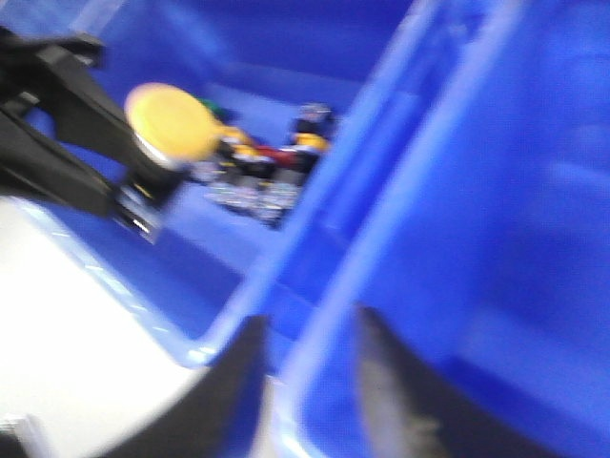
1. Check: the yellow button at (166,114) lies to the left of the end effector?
Yep
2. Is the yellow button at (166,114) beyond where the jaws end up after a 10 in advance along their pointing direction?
Nope
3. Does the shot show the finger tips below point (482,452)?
Nope
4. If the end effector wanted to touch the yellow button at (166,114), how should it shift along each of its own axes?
Left by 2.5 in, up by 1.6 in, forward by 4.7 in
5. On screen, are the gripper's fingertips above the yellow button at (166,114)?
Nope
